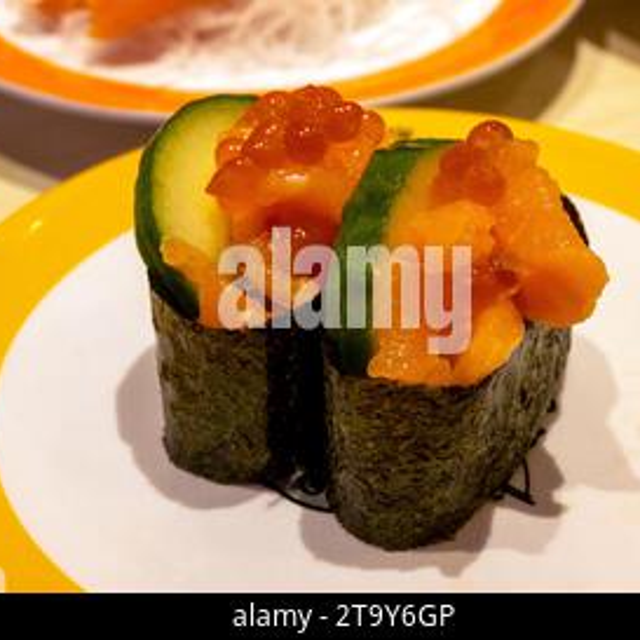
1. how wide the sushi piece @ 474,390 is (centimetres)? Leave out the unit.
3.0
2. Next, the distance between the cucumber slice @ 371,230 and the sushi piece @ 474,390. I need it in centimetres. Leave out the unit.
2.5
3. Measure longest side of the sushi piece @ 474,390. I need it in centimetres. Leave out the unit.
5.8
